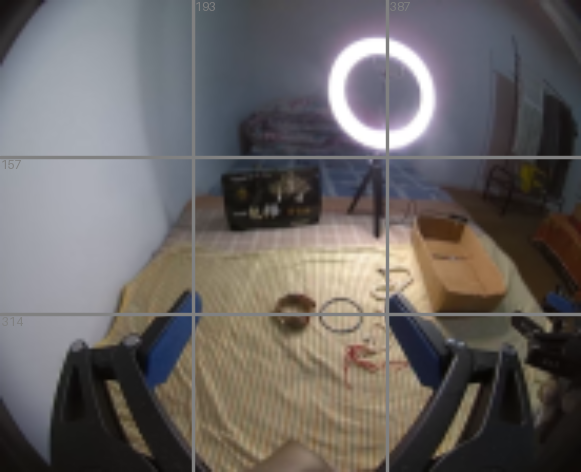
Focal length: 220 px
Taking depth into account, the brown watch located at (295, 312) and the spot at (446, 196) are 82.9 cm apart.
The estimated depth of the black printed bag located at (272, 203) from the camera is 53.0 cm.
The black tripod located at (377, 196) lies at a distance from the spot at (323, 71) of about 124.1 cm.
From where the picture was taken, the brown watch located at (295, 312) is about 34.6 cm away.
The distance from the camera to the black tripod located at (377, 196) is 51.4 cm.
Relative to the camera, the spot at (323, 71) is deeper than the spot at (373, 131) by 80.4 cm.
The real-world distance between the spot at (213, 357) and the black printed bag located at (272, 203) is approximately 36.3 cm.
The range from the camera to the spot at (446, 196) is 77.8 cm.
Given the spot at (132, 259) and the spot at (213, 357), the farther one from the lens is the spot at (132, 259).
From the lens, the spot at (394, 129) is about 43.6 cm away.
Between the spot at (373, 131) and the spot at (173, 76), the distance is 55.1 cm.
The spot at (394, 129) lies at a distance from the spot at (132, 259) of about 64.1 cm.
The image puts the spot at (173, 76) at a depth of 44.9 cm.
